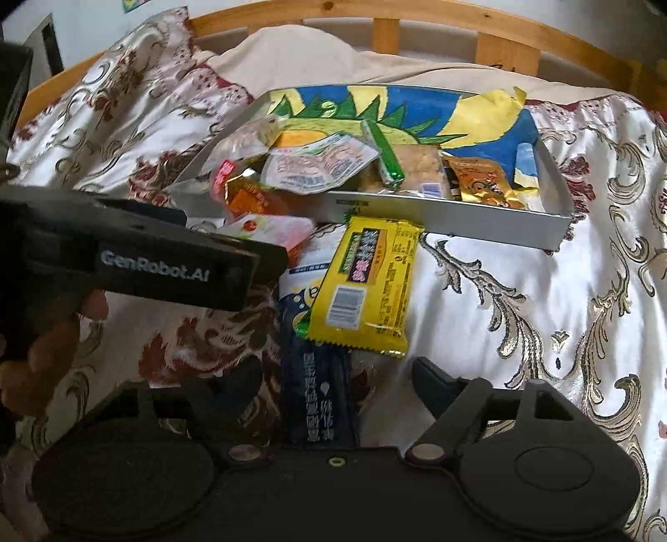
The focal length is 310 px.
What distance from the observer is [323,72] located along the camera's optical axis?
42.4 cm

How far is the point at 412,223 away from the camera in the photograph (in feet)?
0.726

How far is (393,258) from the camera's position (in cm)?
19.2

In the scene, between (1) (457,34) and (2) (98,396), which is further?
(1) (457,34)

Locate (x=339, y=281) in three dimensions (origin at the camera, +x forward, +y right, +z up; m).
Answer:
(0.182, 0.001, 0.004)

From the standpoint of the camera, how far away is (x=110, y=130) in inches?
13.80

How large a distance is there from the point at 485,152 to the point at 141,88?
54.6 cm

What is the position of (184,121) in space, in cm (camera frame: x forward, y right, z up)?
(35.3, -21.2, 23.2)

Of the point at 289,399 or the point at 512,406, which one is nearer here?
the point at 512,406

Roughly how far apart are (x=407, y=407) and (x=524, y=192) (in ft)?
0.701

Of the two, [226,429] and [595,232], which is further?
[595,232]

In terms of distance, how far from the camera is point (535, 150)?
25.1cm

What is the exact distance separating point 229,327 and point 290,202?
105mm

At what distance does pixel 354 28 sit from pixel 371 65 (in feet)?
0.356

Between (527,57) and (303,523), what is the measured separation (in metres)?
0.652

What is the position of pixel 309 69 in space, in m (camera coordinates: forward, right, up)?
(0.425, -0.045, 0.363)

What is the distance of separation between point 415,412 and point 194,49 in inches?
28.70

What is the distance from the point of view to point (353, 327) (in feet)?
0.528

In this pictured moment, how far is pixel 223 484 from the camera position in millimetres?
46

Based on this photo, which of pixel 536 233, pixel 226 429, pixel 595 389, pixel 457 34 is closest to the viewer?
pixel 226 429

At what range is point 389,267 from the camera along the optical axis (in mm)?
186

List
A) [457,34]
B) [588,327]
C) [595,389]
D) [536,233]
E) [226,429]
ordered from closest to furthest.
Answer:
[226,429]
[595,389]
[588,327]
[536,233]
[457,34]

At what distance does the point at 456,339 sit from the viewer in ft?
0.562
